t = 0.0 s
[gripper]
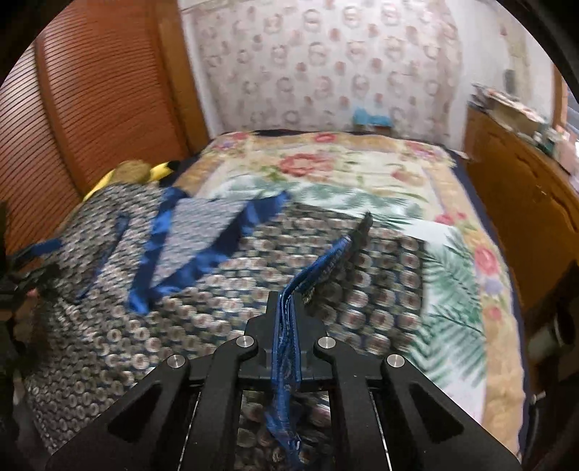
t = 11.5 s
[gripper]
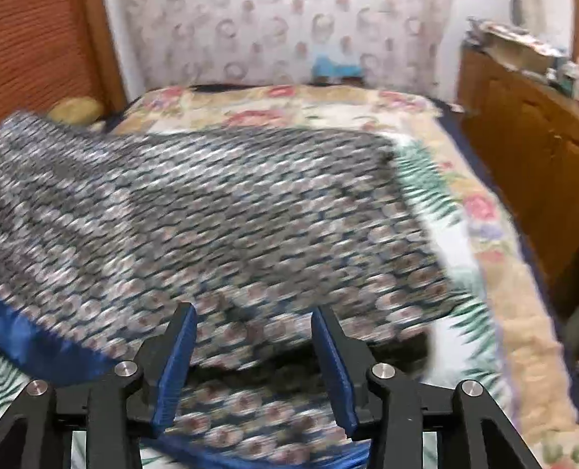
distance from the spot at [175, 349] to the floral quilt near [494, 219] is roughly 80.2 cm
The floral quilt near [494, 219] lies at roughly 66.1 cm from the camera.
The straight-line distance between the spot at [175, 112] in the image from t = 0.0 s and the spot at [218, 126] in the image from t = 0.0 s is 106.9 cm.
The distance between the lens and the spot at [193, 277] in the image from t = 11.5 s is 21.0 cm.
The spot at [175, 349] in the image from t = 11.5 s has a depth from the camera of 8.7 cm.
